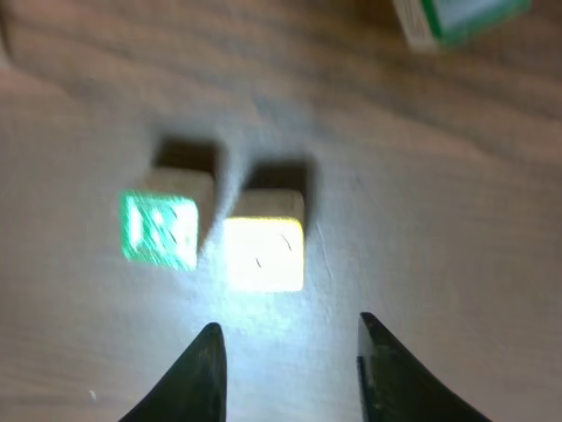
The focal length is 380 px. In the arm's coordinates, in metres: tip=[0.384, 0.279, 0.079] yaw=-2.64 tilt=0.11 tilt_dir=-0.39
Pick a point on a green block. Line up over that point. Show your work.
Green block: pixel (159, 216)
Going straight down, the gripper lands at: (290, 253)
Gap right in the image ≈ -0.050 m
Gap up in the image ≈ 0.014 m
Image right, in the arm's axes = (cos(yaw), sin(yaw)) = (cos(-2.64), sin(-2.64)) = (-0.877, -0.481)
Image up, in the arm's axes = (-sin(yaw), cos(yaw)) = (0.481, -0.877)
Move = gap right · image right + gap up · image up = -0.050 · (-0.877, -0.481) + 0.014 · (0.481, -0.877) = (0.051, 0.012) m
Target = tip + move = (0.384, 0.279) + (0.051, 0.012) = (0.435, 0.291) m
Distance to move = √(0.051² + 0.012²) = 0.052 m
Lined up before the move (within 0.02 m)? 0.052 ≥ 0.02, so no
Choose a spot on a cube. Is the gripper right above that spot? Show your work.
Cube: pixel (264, 227)
Going straight down, the gripper lands at: (290, 253)
Gap right in the image ≈ -0.010 m
Gap up in the image ≈ 0.011 m
Image right, in the arm's axes = (cos(yaw), sin(yaw)) = (cos(-2.64), sin(-2.64)) = (-0.877, -0.481)
Image up, in the arm's axes = (-sin(yaw), cos(yaw)) = (0.481, -0.877)
Move = gap right · image right + gap up · image up = -0.010 · (-0.877, -0.481) + 0.011 · (0.481, -0.877) = (0.014, -0.005) m
Target = tip + move = (0.384, 0.279) + (0.014, -0.005) = (0.398, 0.274) m
Distance to move = √(0.014² + (-0.005)²) = 0.015 m
Lined up (within 0.02 m)? 0.015 < 0.02, so yes
